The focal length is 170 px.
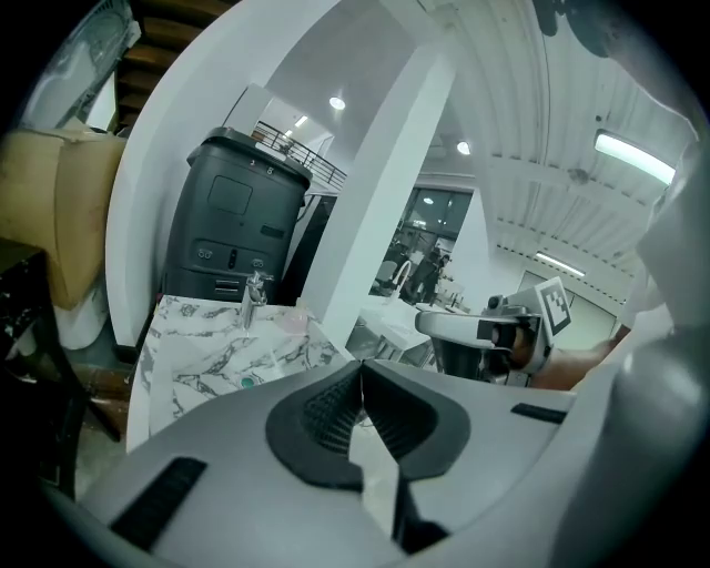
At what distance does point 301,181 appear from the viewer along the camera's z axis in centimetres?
70.3

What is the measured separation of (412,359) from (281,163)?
204.0 centimetres

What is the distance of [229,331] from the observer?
1.198 feet

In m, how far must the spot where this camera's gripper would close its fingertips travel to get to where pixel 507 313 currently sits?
0.176

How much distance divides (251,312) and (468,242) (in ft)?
19.518

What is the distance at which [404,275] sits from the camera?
3.925 feet

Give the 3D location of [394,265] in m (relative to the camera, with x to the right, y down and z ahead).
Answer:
(0.497, -0.221, 2.240)

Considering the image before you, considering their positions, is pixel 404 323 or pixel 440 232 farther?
pixel 440 232

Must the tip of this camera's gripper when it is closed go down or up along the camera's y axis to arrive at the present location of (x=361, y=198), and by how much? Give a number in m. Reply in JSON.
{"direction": "up", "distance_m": 0.394}

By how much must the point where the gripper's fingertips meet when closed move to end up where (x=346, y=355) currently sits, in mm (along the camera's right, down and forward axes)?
(-38, 146, 321)

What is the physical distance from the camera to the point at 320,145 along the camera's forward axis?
4.939 meters

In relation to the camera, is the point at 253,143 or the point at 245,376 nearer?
the point at 245,376

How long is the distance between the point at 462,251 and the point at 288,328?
576.4 cm

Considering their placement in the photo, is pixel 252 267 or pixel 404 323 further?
pixel 404 323

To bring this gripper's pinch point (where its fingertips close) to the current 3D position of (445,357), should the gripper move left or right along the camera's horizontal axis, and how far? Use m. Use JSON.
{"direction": "right", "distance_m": 0.099}

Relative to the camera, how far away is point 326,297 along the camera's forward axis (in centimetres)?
69.8

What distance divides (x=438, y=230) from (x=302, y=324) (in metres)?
6.492

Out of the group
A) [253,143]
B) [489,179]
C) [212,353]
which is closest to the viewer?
[212,353]

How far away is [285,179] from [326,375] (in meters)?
0.818

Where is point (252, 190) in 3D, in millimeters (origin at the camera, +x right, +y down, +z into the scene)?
(-430, -375, 569)

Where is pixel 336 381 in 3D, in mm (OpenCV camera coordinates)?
(-11, 51, 79)

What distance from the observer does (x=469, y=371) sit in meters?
0.173

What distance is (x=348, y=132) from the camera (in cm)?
464.5

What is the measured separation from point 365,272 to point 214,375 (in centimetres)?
65.5

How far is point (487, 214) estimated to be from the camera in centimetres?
270.3

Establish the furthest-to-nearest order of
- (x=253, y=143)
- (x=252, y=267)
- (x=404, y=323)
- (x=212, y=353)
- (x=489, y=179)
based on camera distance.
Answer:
(x=489, y=179) > (x=404, y=323) > (x=252, y=267) > (x=253, y=143) > (x=212, y=353)

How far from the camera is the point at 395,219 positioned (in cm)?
72.5
